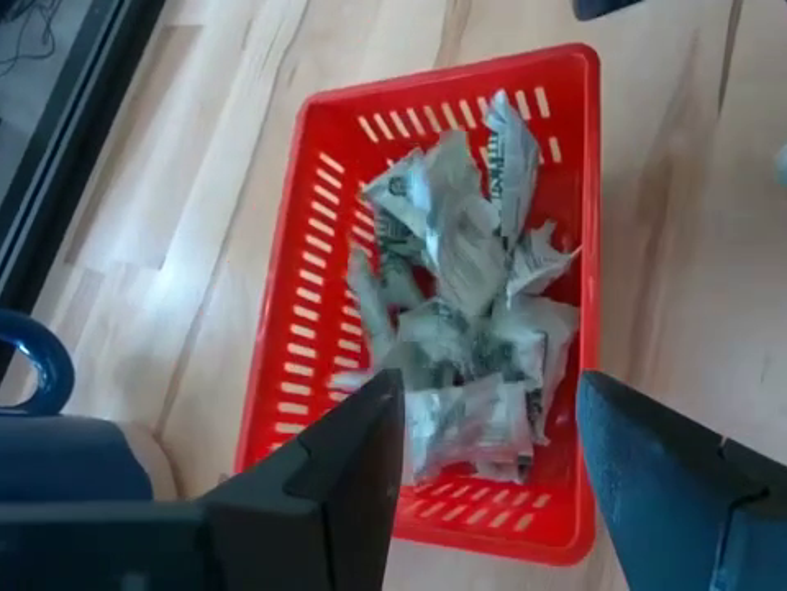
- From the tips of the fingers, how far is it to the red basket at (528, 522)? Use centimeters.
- About 6.2 centimeters.
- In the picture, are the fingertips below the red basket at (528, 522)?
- No.
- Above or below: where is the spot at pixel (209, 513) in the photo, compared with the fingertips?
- Below.
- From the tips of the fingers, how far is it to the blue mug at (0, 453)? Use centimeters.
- About 18.6 centimeters.
